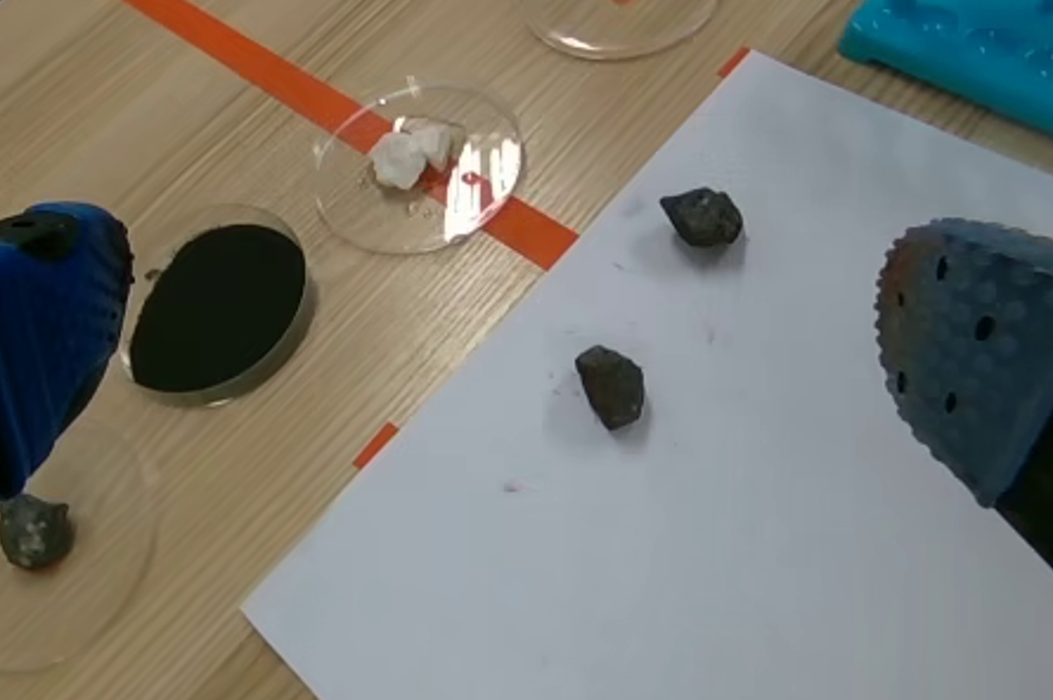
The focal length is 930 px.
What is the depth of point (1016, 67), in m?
0.34
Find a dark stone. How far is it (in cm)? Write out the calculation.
Position in the image: (34, 530)
Opposite edges: (36, 497), (36, 571)
Apparent size = 571 - 497 = 74 px
Physical size ≈ 2.5 cm
Depth = focal length · physical size / apparent size = 930 · 2.5 / 74 = 31.4 cm
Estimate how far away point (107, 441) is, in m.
0.36
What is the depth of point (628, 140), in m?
0.38
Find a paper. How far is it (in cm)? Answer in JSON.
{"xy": [746, 604], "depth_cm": 27.4}
